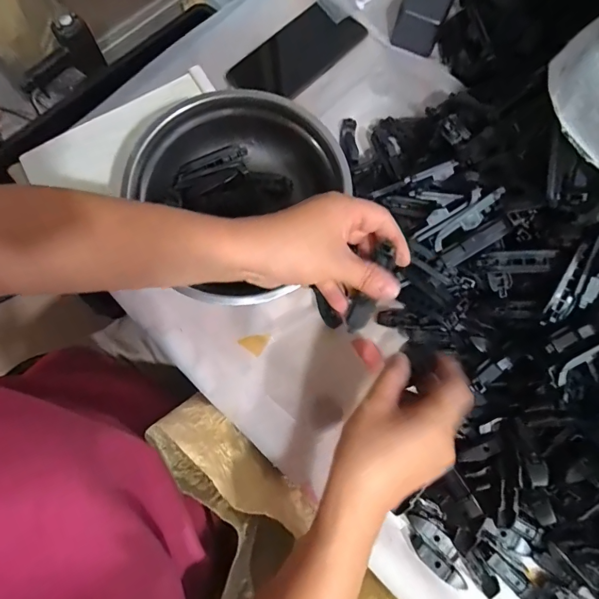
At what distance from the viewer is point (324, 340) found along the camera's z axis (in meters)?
0.393

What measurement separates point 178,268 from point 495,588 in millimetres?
370

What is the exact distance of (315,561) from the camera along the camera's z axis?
0.255 metres

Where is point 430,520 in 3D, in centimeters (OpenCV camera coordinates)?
(11.4, 19.2, 35.0)

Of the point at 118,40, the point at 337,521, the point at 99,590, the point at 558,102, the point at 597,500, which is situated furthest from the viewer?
the point at 118,40

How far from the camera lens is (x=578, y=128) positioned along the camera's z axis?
28.5cm

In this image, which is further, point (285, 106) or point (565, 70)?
point (285, 106)

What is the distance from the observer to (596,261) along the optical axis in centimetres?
31.7

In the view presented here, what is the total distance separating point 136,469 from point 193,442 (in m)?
0.051

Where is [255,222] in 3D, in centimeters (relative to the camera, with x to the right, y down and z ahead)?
(-2.9, -5.1, 26.9)

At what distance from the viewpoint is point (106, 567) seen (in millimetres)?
211

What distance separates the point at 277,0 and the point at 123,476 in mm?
538

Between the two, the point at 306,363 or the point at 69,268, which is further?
the point at 306,363

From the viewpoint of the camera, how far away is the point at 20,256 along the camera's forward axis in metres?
0.268

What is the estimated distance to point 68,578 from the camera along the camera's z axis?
0.193m

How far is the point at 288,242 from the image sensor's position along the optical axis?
260 mm

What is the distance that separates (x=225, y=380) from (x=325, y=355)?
9.7 cm

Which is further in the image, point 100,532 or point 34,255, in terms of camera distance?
point 34,255

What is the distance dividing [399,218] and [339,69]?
218 millimetres

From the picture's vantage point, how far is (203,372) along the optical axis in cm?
38.1

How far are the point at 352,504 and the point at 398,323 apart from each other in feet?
0.616

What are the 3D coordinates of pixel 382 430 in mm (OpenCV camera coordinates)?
(55, 87, 266)

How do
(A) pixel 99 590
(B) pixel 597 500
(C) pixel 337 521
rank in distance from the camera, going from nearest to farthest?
(A) pixel 99 590 < (C) pixel 337 521 < (B) pixel 597 500
